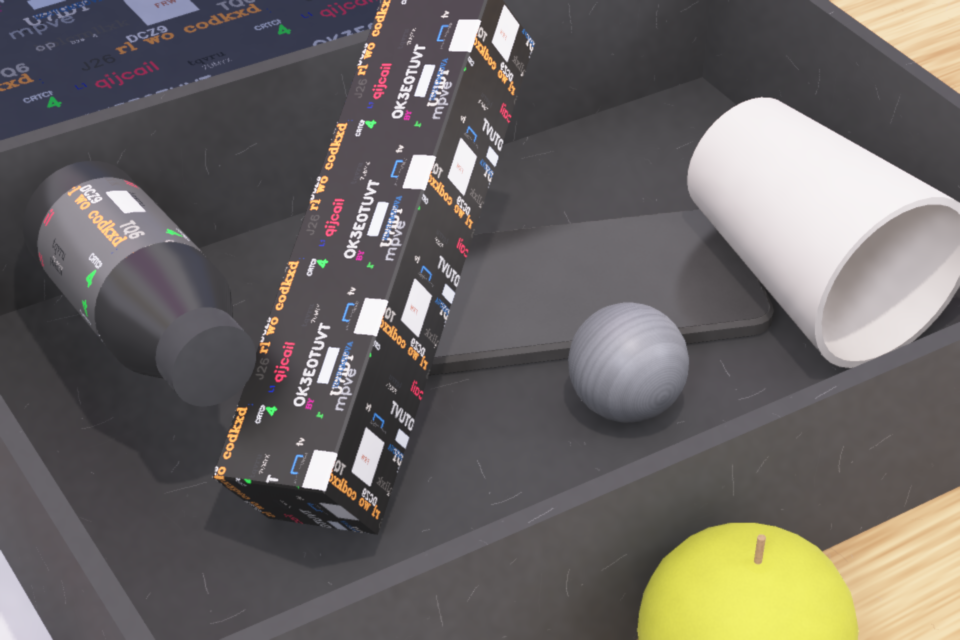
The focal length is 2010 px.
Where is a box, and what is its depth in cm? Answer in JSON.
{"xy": [376, 265], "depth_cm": 66.3}
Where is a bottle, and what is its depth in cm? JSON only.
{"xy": [139, 281], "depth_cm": 66.3}
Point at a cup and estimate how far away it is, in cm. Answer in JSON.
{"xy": [818, 219], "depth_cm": 71.5}
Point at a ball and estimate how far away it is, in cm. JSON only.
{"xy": [628, 362], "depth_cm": 69.4}
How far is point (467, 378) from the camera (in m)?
0.739
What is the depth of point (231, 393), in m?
0.664
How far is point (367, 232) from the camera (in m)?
0.672
